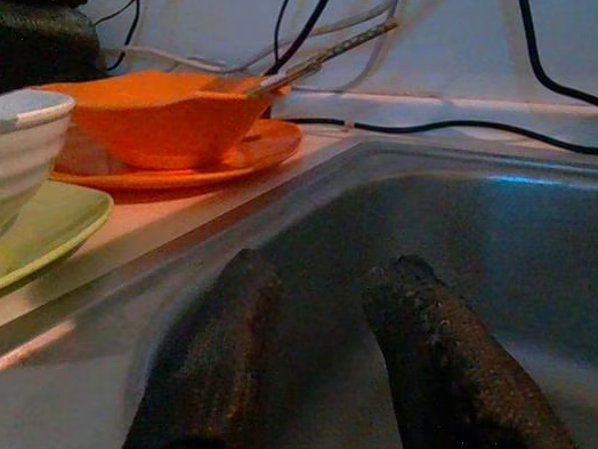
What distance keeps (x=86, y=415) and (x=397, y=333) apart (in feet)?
0.326

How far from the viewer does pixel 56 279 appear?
0.198m

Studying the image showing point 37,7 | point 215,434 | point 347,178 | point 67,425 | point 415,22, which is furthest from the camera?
point 415,22

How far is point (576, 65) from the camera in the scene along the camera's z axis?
14.74 inches

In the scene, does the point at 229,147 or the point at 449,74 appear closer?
the point at 229,147

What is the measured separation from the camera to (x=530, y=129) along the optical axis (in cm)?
40.2

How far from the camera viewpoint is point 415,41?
427mm

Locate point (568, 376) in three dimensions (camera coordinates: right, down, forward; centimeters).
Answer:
(21.3, 12.0, 35.7)

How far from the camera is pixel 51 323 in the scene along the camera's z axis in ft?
0.554

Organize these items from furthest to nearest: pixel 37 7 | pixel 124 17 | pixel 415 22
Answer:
pixel 124 17 > pixel 415 22 > pixel 37 7

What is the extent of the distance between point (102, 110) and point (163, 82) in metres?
0.164

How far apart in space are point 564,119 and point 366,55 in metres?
0.186

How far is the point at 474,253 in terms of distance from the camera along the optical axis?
0.361 metres

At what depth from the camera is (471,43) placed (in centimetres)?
40.6

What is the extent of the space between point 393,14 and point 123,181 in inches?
11.40

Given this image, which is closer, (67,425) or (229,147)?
(67,425)

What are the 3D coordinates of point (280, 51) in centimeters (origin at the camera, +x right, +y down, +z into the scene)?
(-2.1, -18.1, 48.5)

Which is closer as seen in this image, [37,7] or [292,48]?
[37,7]

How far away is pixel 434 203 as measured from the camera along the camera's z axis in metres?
0.356

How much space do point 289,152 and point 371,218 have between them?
0.084 meters

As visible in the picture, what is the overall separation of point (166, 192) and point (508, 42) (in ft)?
1.019

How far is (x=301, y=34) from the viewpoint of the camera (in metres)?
0.427

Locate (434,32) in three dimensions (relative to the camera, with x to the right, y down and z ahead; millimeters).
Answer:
(122, -173, 417)
